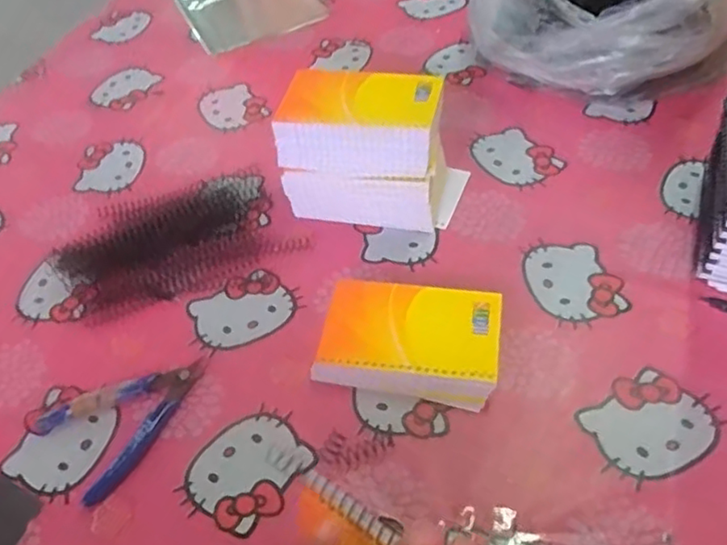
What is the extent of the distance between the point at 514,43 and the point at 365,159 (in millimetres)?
238

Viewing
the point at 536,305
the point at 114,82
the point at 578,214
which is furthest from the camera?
the point at 114,82

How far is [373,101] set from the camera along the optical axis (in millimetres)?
536

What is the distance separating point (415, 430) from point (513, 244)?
7.72 inches

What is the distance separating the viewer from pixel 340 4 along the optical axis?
87.4 cm

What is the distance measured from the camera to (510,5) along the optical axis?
0.64 meters

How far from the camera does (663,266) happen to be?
0.53 m

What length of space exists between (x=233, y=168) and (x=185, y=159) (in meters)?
0.06

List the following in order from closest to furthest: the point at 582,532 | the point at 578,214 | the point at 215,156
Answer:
1. the point at 582,532
2. the point at 578,214
3. the point at 215,156

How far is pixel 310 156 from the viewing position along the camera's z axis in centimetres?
54.6

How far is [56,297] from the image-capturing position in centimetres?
55.8

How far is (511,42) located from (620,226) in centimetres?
23.2

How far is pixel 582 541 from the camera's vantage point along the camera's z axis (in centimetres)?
39.4

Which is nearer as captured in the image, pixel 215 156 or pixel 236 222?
pixel 236 222

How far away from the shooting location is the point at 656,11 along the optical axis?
53.7cm

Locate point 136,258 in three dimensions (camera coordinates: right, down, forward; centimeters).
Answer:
(-20.4, -1.3, 57.3)

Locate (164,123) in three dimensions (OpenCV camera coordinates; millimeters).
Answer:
(-225, -168, 719)

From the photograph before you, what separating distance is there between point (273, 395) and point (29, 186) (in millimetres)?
384

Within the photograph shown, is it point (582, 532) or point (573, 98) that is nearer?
point (582, 532)

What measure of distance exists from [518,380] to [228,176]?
1.155 feet

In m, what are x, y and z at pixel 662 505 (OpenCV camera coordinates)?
(0.189, 0.148, 0.404)

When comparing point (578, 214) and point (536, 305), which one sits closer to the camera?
point (536, 305)

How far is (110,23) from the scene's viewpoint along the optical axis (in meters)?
0.90
